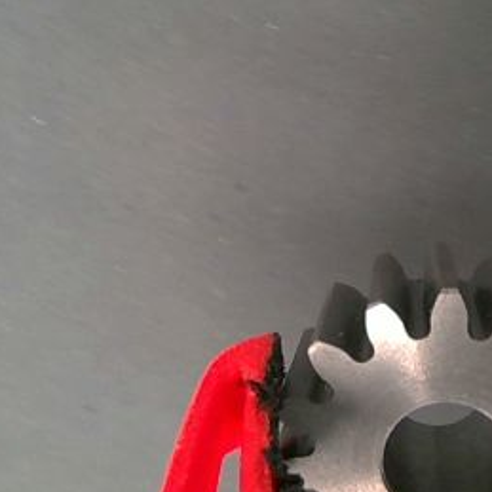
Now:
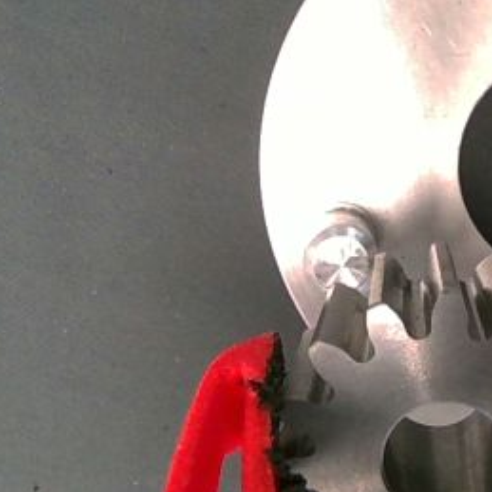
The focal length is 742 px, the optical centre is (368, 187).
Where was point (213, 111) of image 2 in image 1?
out of view
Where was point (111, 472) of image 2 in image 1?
[312, 167]
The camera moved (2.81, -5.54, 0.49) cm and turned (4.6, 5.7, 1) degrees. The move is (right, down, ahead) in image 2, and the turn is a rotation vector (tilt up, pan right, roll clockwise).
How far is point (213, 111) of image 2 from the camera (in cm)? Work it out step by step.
In image 1: out of view, so can't triangulate
Depth by eye ≈ 16.0 cm
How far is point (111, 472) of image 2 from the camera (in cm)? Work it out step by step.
In image 1: (312, 167)
Lens distortion: small
With the camera's turn undone = (312, 167) rotated by (-4.6, -5.7, -1) degrees = (237, 228)
Disparity in y = 228 − 472 = -244 px
Pixels from centre = 228 − 187 = 41 px
Depth = (focal length × move down − pixels from centre × move ahead) / disparity = (742 × (-5.54) − 41 × 0.49) / (-244) = (-4110.68 − 20.09) / (-244) = -4130.77 / (-244) = 16.9 cm
